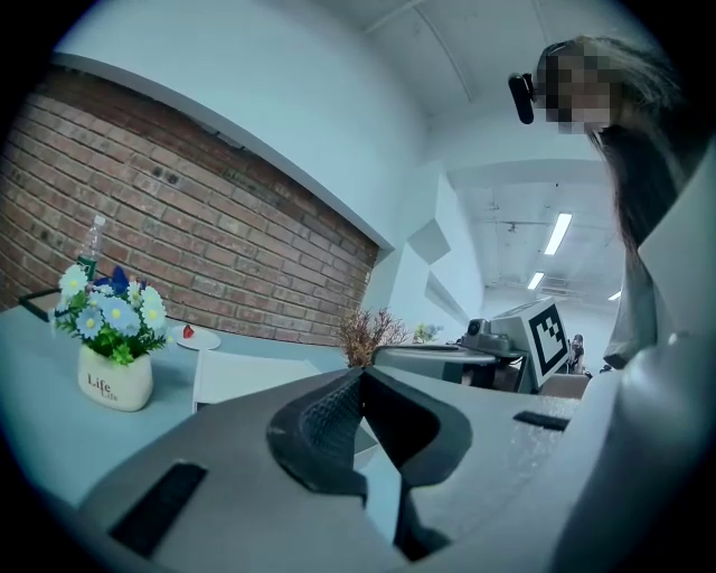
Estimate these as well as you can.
In this image, the depth of the surface at (431, 306) is roughly 1.974 m.
Comparing the surface at (443, 217) with the surface at (328, 189), the nearer to the camera is the surface at (328, 189).
From the look of it, the surface at (442, 159) is 1.123 m from the camera.
Relative to the surface at (395, 232), the surface at (493, 213) is further back by 1.238 m.
